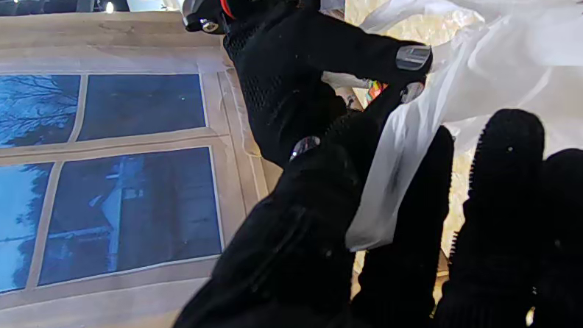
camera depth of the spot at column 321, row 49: 21 centimetres
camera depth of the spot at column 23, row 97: 85 centimetres
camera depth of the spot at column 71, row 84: 90 centimetres
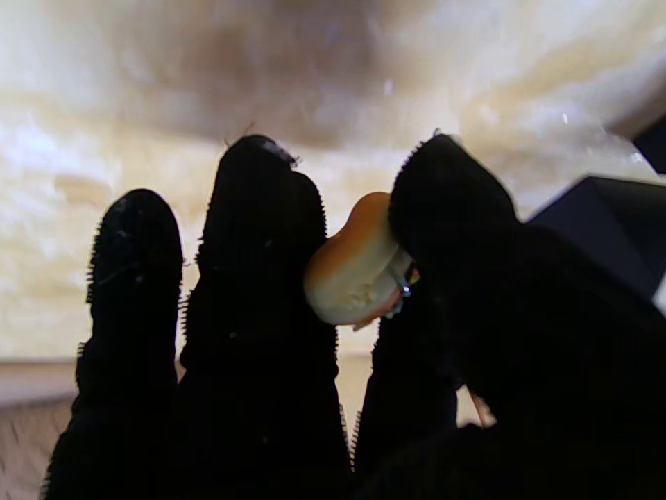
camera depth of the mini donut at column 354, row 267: 10 centimetres
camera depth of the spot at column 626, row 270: 20 centimetres
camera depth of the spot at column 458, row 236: 7 centimetres
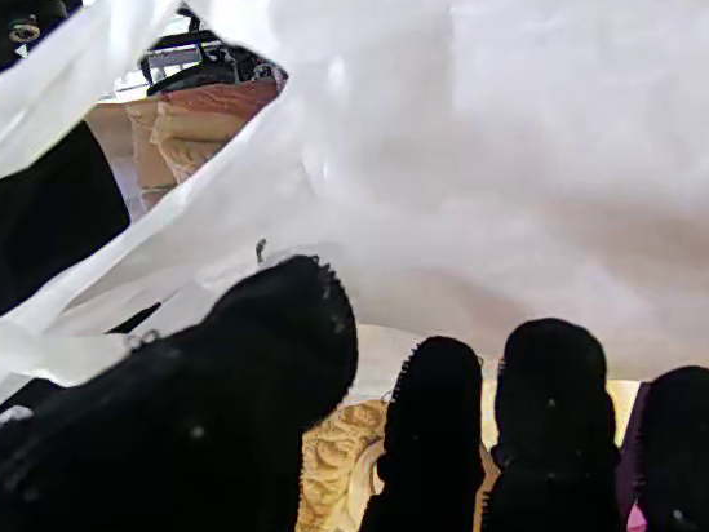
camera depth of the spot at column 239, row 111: 114 centimetres
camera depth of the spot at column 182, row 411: 7 centimetres
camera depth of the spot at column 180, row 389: 7 centimetres
